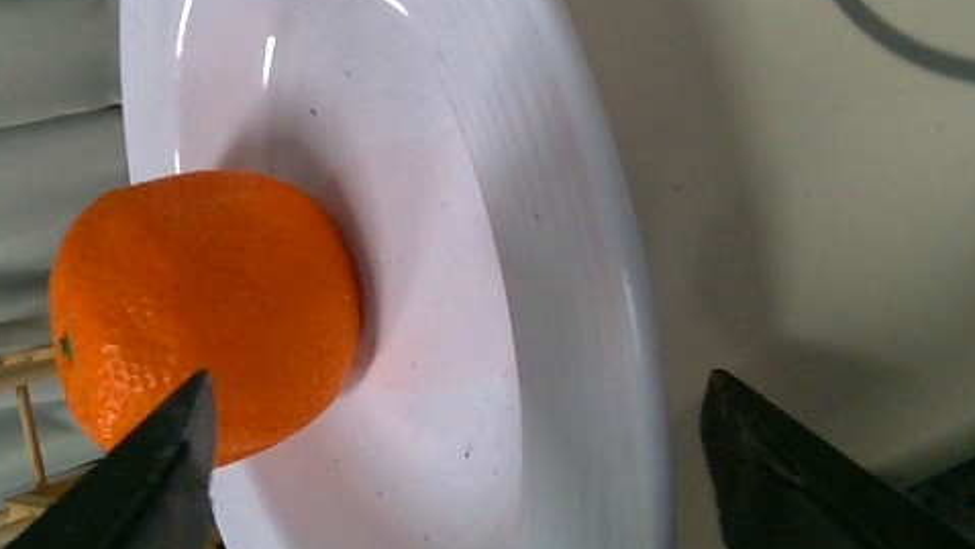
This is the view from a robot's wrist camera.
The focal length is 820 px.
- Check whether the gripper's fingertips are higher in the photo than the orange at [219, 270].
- no
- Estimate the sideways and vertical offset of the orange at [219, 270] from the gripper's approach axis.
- left by 4.2 centimeters and down by 2.8 centimeters
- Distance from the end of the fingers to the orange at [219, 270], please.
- 8.4 centimeters
